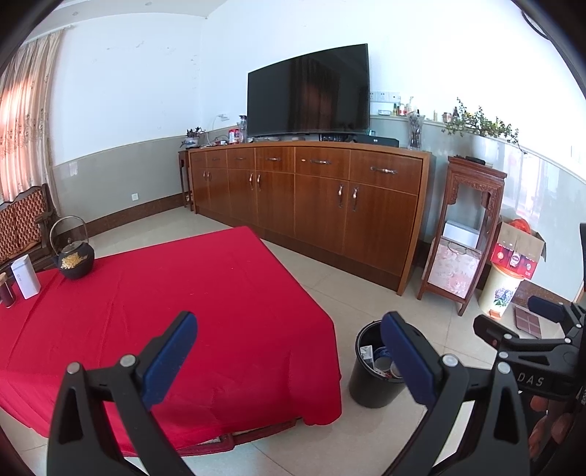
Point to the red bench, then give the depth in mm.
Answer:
(165, 310), 394 mm

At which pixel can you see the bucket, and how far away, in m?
(369,381), 0.505 m

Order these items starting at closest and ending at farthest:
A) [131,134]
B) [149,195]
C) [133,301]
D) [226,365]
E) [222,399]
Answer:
[226,365], [222,399], [133,301], [131,134], [149,195]

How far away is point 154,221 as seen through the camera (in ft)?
7.612

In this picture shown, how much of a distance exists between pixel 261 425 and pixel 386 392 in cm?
35.8

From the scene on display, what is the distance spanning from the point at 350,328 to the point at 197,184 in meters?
2.121

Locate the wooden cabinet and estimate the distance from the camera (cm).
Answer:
(311, 198), 133.5 cm

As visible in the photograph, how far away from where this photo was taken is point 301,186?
135.4 centimetres

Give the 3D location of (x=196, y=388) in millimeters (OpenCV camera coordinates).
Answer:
(-153, 234, 304)

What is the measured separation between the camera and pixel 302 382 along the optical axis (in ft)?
1.350

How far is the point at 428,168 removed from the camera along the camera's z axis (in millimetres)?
822

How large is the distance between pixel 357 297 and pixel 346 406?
628mm

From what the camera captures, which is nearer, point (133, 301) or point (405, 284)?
point (133, 301)

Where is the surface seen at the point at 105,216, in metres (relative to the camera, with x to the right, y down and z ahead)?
(-2.197, -0.401, 2.039)

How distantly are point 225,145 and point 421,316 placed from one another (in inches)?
73.53

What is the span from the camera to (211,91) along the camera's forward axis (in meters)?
2.194

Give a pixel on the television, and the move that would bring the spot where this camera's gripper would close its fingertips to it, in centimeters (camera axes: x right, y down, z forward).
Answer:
(308,91), offset (15.9, -119.0, 120.4)

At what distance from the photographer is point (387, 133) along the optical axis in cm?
122.5

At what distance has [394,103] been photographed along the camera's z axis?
3.655ft

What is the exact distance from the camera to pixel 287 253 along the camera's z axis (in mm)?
1572

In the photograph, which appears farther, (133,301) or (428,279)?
(428,279)
